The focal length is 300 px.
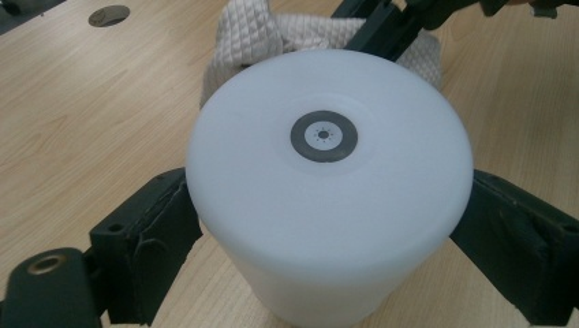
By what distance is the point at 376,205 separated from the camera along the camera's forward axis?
63 mm

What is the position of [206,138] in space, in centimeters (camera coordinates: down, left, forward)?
(-0.7, 2.1, 7.6)

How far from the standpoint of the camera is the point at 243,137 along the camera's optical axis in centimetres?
7.5

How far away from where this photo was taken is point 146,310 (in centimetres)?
7.0

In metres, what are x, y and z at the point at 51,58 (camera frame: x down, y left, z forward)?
(-0.114, 0.257, 0.317)

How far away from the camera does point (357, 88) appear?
0.08 metres

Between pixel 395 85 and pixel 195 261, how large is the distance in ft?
0.53

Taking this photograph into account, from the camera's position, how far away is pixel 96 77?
294 mm

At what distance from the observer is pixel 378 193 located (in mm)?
65

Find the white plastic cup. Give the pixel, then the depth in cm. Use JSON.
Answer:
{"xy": [328, 198], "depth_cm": 6.4}

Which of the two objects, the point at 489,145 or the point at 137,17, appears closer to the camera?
the point at 489,145

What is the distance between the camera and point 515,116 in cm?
24.3

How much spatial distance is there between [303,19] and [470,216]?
0.10 metres

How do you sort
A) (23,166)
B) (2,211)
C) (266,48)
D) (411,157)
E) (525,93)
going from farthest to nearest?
(525,93) > (23,166) > (2,211) > (266,48) > (411,157)

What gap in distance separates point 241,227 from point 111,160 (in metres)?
0.22

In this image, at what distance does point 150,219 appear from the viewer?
0.07 m

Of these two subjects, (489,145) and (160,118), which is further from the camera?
(160,118)
